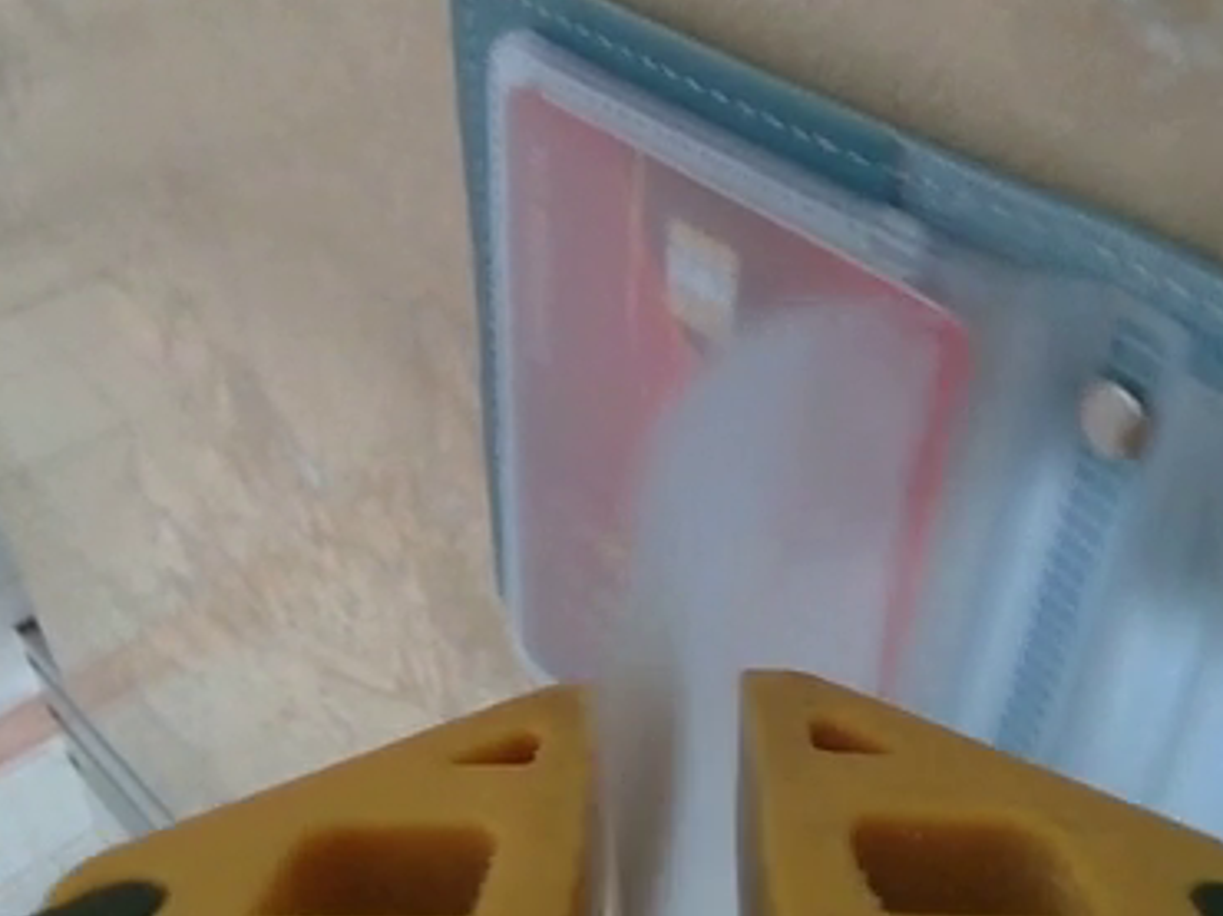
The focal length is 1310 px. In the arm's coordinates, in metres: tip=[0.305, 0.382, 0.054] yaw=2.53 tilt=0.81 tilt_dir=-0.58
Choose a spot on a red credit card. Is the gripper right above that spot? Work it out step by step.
Red credit card: at (646, 266)
Where the gripper would land: (962, 524)
Error right in the picture ≈ -0.041 m
Error up in the picture ≈ 0.010 m
Picture right, in the arm's axes = (cos(yaw), sin(yaw)) = (cos(2.53), sin(2.53)) = (-0.819, 0.574)
Picture up, in the arm's axes = (-sin(yaw), cos(yaw)) = (-0.574, -0.819)
Move = error right * picture right + error up * picture up = -0.041 * (-0.819, 0.574) + 0.010 * (-0.574, -0.819) = (0.028, -0.032) m
Goal = tip + move = (0.305, 0.382) + (0.028, -0.032) = (0.333, 0.350) m
Distance to move = sqrt(0.028^2 + (-0.032)^2) = 0.043 m
Lined up (within 0.02 m)? 0.043 >= 0.02, so no
